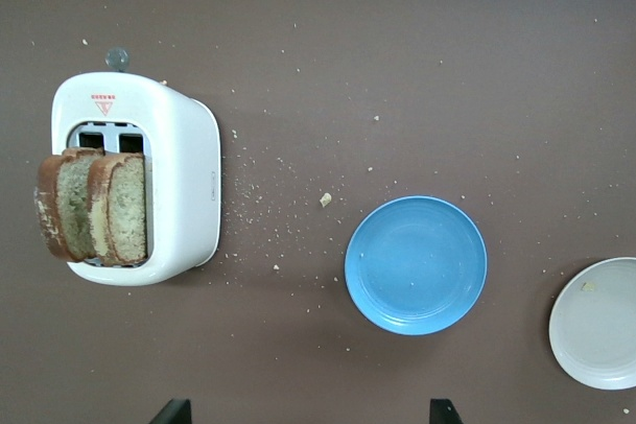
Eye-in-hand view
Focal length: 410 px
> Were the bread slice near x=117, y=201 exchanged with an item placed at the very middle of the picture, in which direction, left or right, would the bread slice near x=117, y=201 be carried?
right
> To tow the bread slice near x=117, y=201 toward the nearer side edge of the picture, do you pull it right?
no
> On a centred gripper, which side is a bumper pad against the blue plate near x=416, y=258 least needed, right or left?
left
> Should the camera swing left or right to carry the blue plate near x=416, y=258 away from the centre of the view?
left
